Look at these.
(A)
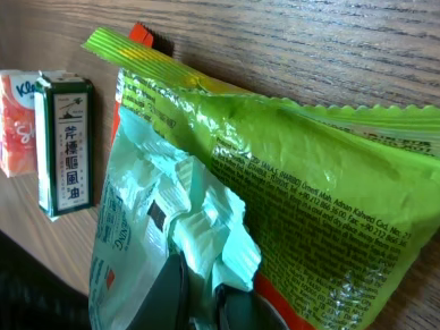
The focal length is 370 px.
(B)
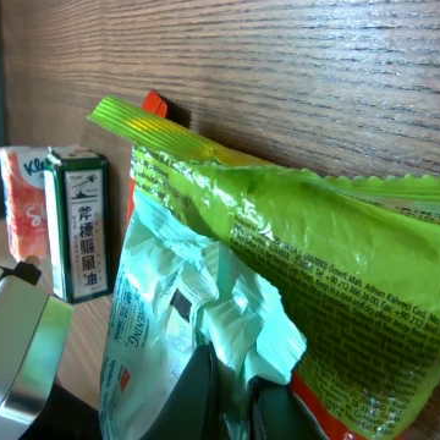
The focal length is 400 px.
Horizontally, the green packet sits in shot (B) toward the right.
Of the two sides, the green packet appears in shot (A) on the right.
